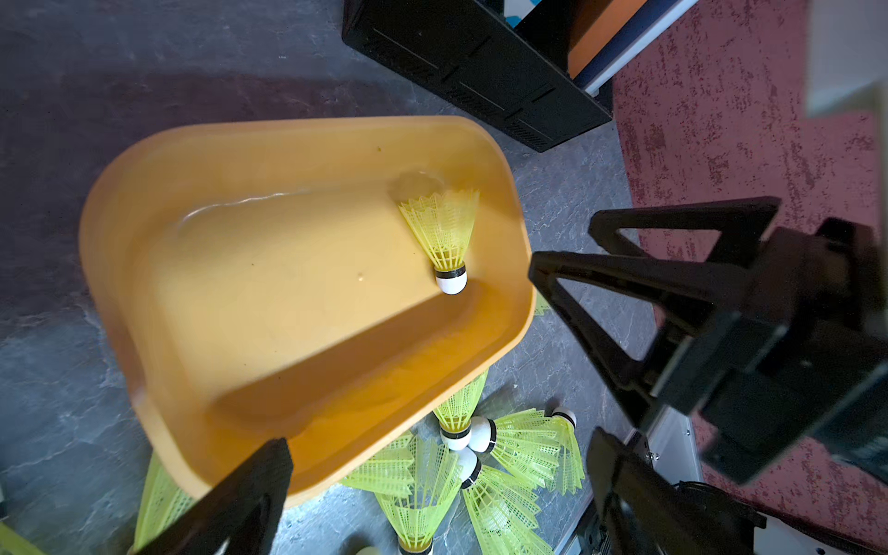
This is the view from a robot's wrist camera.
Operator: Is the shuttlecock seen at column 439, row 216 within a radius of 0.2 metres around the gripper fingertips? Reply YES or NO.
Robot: YES
